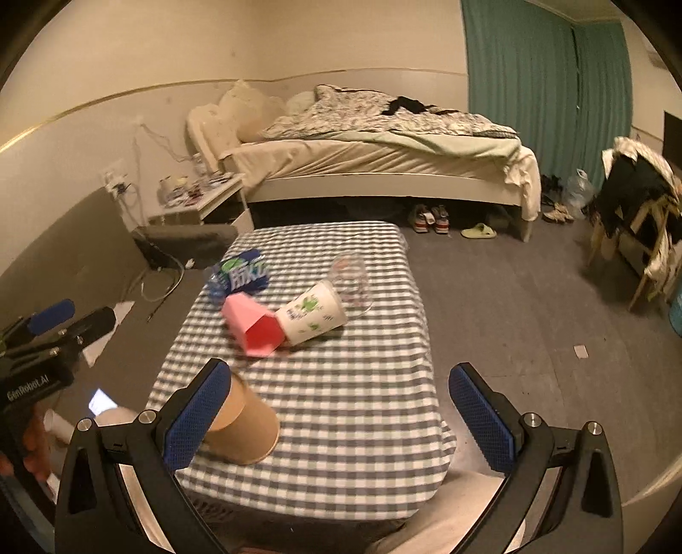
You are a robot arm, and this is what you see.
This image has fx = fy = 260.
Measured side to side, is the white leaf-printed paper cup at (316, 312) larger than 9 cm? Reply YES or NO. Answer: NO.
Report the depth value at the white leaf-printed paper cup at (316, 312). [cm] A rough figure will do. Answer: Around 33 cm.
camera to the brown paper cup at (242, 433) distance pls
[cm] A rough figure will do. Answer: Around 21 cm.
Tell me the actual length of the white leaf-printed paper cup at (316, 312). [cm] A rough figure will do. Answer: Around 8 cm.
